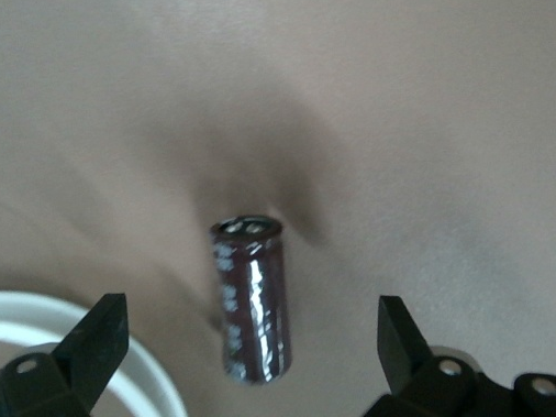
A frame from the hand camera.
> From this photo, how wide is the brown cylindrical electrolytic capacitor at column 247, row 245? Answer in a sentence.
The width of the brown cylindrical electrolytic capacitor at column 247, row 245 is 2.5 cm.
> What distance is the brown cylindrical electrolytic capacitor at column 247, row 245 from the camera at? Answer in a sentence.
Looking through the camera, the brown cylindrical electrolytic capacitor at column 247, row 245 is about 15.8 cm away.
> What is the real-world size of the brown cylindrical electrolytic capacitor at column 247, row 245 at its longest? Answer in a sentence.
The true length of the brown cylindrical electrolytic capacitor at column 247, row 245, not its pixel size, is 6.7 cm.
